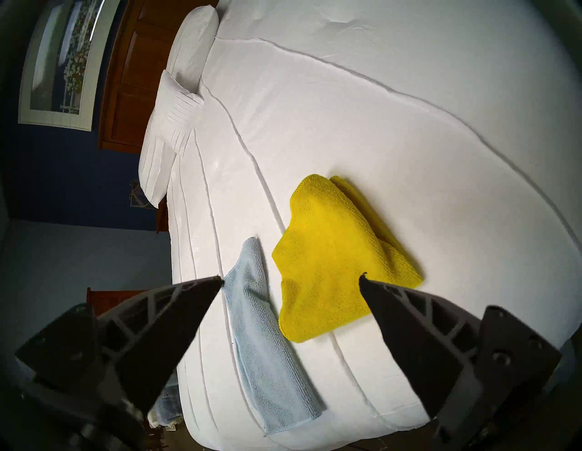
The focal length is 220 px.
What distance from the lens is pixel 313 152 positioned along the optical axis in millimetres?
290

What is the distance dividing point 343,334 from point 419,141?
190 millimetres

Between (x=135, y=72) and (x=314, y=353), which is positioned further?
(x=135, y=72)

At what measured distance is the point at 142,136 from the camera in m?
1.81

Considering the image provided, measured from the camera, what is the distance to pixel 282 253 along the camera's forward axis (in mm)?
275

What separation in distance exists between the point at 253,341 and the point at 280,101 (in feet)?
1.32

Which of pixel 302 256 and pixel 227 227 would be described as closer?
pixel 302 256

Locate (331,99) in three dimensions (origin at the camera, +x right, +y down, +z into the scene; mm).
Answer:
(57, -158, 276)

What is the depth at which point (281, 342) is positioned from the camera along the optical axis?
26.3 cm

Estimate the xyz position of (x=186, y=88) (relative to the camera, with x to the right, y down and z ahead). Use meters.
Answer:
(-0.527, -0.689, 1.067)

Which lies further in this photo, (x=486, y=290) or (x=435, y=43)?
(x=435, y=43)

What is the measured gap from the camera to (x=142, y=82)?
1.51 metres

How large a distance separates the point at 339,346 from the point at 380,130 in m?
0.22

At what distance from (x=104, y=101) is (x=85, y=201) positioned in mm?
1166

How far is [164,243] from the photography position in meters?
2.60

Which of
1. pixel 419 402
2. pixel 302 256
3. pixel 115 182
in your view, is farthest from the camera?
pixel 115 182

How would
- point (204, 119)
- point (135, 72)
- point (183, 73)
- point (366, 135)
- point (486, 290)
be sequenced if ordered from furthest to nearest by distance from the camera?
point (135, 72)
point (183, 73)
point (204, 119)
point (366, 135)
point (486, 290)

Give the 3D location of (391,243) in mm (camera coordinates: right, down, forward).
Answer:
(87, 19, 181)

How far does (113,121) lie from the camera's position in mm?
1587

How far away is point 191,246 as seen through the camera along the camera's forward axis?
2.552ft

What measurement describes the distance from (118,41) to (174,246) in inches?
59.86

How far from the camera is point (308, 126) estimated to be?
0.31 m

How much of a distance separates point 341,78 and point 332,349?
31.6 centimetres
